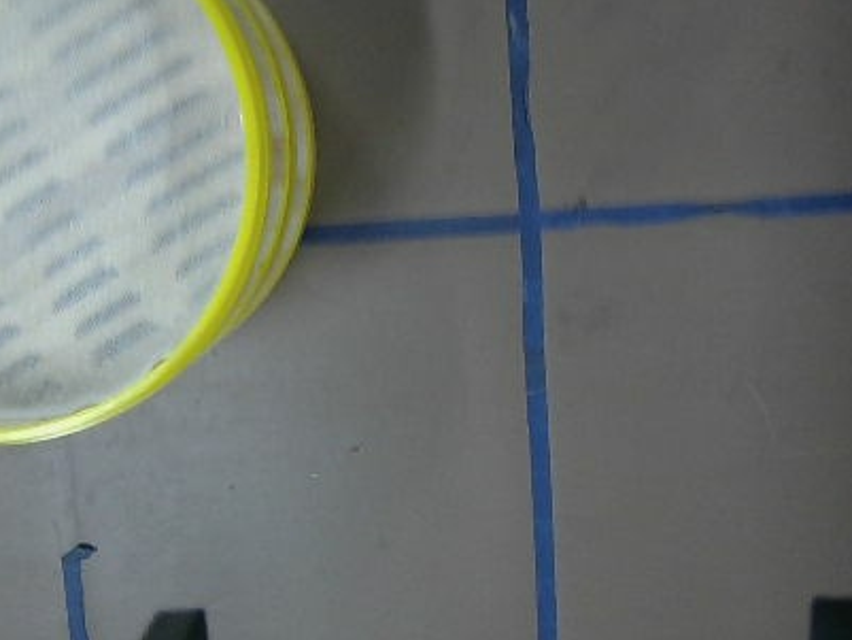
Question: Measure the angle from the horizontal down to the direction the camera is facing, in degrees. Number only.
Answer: 79

